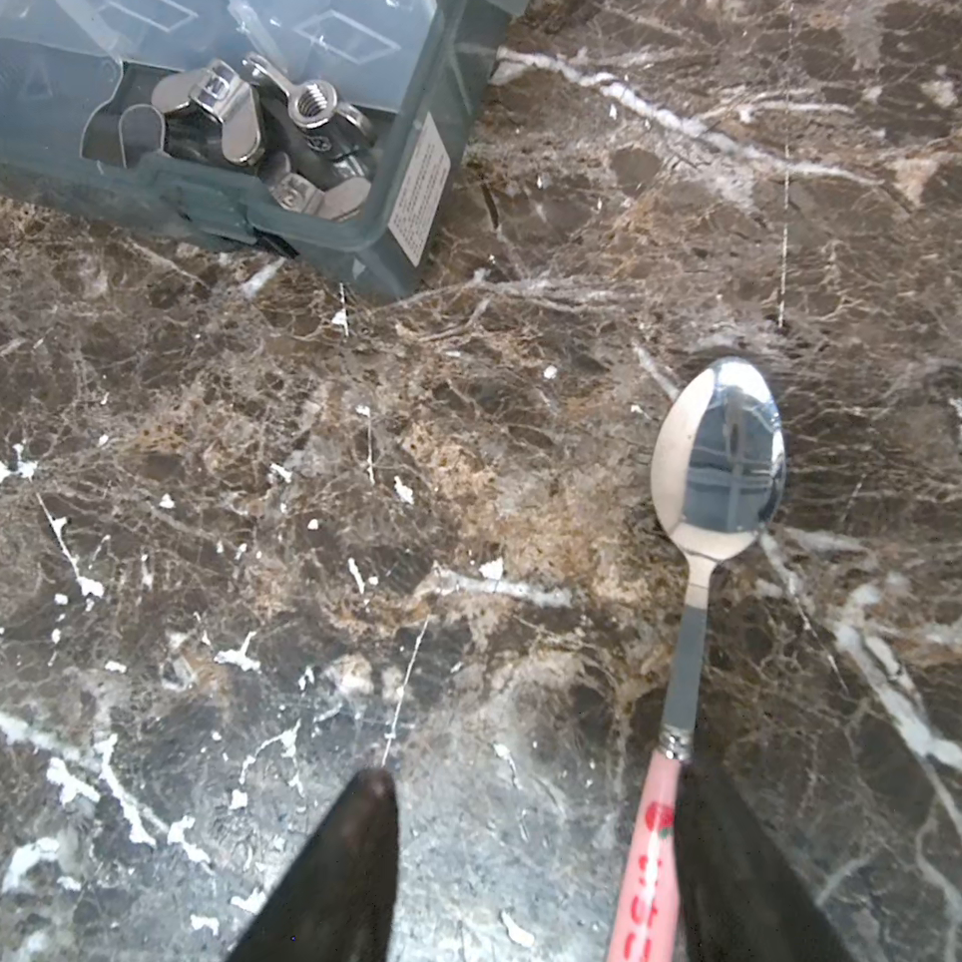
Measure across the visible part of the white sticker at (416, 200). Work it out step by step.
Actual span ≈ 3.5 cm
Edges: (401, 248), (439, 135)
Span in the image = sqrt((439 - 401)^2 + (248 - 135)^2) = 119 px
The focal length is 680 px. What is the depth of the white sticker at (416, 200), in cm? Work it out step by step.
Distance = focal length * actual span / span in the image = 680 * 3.5 / 119 = 20.0 cm
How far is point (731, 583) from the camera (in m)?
0.186
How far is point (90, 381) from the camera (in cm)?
23.4
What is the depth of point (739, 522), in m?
0.170
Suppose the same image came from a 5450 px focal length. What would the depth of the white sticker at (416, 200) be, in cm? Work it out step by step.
Distance = focal length * actual span / span in the image = 5450 * 3.5 / 119 = 160.3 cm
